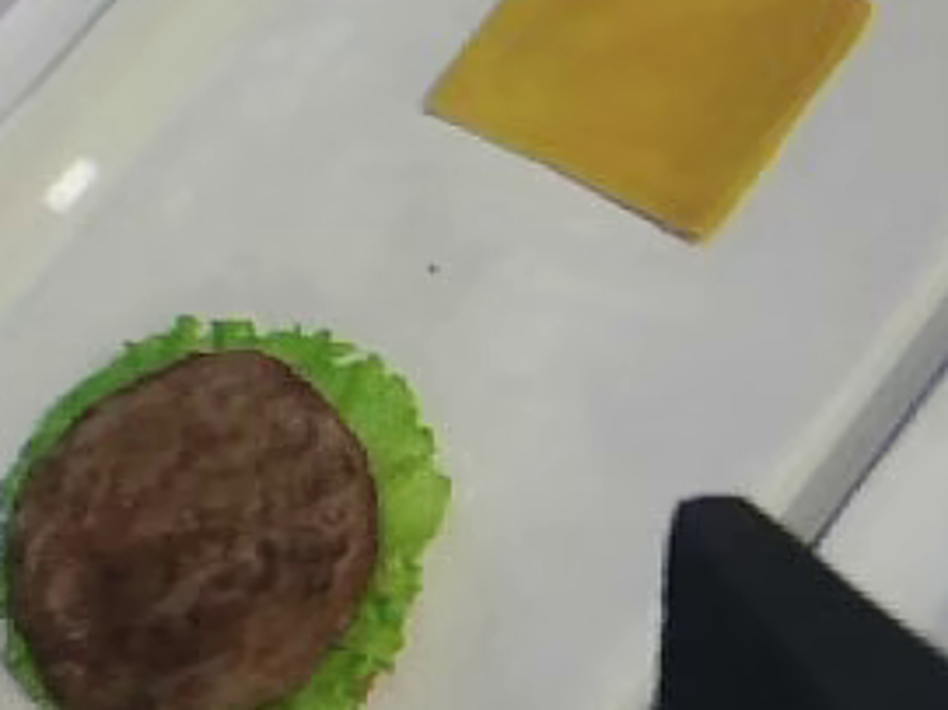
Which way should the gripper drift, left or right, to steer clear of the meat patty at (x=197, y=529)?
right
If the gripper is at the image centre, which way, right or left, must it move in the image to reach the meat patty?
left
